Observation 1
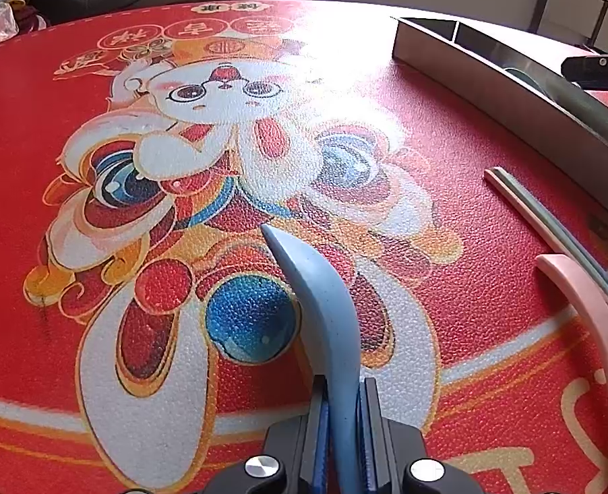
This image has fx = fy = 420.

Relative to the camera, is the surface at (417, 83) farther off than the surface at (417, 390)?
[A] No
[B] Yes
B
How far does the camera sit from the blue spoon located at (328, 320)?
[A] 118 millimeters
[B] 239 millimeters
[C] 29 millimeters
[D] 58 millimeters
A
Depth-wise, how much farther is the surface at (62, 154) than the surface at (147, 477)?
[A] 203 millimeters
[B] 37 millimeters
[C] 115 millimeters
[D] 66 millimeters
C
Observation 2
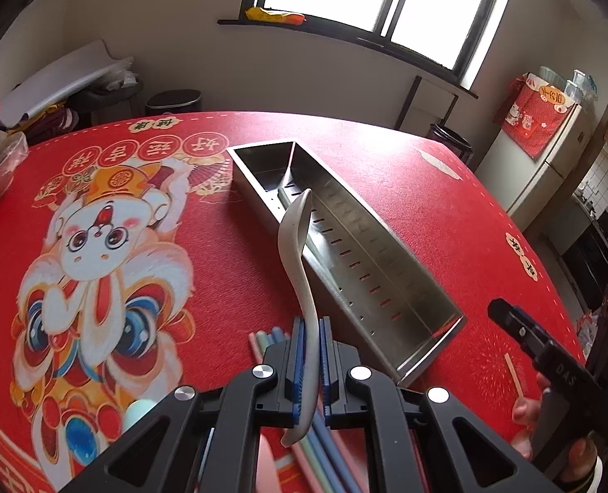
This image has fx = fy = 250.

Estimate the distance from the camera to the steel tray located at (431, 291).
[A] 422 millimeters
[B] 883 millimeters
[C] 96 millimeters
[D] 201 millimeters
D
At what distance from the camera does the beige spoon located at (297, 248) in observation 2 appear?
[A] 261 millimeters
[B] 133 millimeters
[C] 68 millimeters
B
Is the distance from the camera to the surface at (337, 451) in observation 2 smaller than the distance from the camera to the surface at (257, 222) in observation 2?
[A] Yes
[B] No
A
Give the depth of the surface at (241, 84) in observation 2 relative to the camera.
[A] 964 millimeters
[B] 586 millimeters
A
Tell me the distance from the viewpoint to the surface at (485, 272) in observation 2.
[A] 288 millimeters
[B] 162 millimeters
A
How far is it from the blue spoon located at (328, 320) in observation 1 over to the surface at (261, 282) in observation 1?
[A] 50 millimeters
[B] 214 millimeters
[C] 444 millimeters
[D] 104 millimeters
A
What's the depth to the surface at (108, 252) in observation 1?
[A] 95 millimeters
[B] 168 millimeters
B
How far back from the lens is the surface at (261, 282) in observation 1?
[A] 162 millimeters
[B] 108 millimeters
A
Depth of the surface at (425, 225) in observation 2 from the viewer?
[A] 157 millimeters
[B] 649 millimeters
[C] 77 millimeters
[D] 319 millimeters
D
